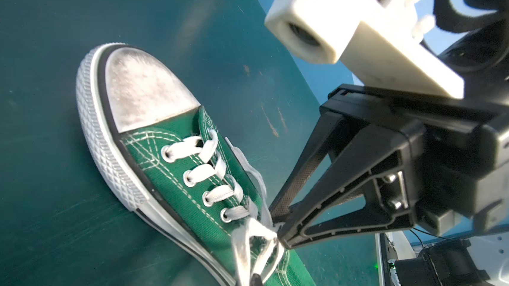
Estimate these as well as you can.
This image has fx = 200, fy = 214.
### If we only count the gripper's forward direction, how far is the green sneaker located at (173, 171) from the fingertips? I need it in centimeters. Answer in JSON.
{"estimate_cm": 3.7}

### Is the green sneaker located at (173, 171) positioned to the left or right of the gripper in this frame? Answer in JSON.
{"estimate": "left"}

